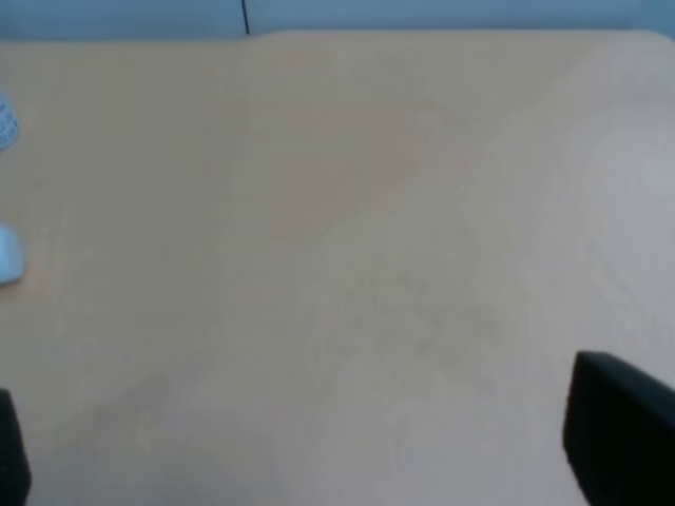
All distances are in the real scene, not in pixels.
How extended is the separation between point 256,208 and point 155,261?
0.294 ft

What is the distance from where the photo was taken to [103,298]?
0.467m

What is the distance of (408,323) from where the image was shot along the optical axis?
0.453 metres

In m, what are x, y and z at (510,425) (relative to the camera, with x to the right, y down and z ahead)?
(0.105, 0.099, 0.407)

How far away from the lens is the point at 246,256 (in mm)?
490

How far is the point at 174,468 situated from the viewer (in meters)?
0.393

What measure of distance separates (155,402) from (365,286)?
16.4 centimetres

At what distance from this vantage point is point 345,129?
577 millimetres

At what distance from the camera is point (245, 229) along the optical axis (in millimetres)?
506

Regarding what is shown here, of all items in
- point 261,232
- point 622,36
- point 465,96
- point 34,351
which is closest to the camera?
point 34,351

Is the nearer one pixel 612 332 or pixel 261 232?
pixel 612 332

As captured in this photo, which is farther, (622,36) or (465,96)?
(622,36)

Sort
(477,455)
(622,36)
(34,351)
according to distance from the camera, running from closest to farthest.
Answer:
(477,455), (34,351), (622,36)

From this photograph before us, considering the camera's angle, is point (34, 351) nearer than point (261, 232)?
Yes

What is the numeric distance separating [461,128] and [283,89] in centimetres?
17.1

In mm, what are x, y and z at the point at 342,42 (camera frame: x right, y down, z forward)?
(-2, -227, 658)

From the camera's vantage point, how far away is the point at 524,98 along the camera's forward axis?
599 mm

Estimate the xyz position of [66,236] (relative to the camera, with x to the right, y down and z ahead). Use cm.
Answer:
(-21.3, -2.3, 50.3)

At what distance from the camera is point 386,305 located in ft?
1.517

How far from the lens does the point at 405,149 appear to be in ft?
1.836

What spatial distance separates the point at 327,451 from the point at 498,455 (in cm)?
10.4

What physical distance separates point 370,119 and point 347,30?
0.183 m

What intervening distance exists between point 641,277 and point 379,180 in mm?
213
